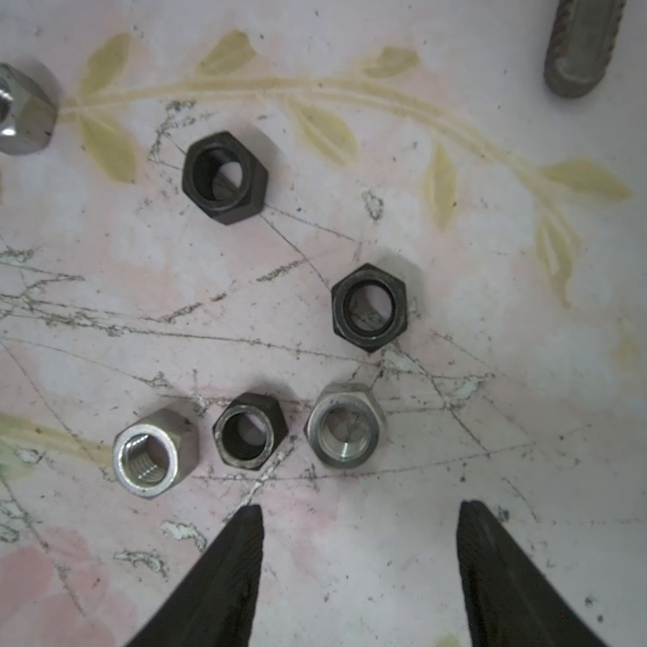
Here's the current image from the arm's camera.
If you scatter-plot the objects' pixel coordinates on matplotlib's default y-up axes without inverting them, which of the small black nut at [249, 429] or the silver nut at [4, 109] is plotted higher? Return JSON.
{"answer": "the small black nut"}
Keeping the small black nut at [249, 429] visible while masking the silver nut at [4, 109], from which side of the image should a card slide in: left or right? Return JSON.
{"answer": "left"}
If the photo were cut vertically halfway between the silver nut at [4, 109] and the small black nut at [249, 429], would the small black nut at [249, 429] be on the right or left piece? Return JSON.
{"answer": "right"}
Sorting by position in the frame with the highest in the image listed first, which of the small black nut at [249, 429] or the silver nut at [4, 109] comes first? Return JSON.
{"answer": "the silver nut"}
